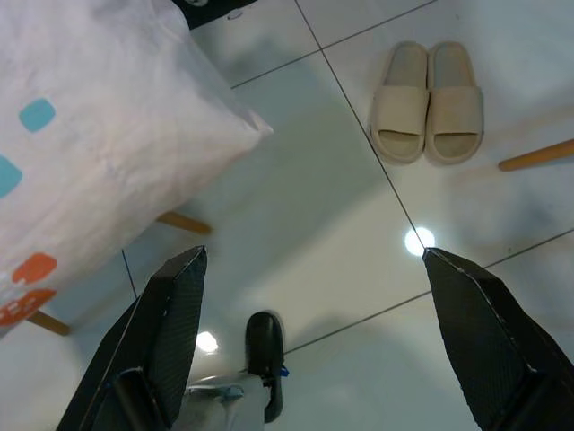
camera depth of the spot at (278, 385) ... 65.4cm
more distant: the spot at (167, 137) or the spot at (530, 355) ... the spot at (167, 137)
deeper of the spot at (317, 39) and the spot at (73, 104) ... the spot at (317, 39)
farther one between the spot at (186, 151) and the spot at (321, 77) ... the spot at (321, 77)
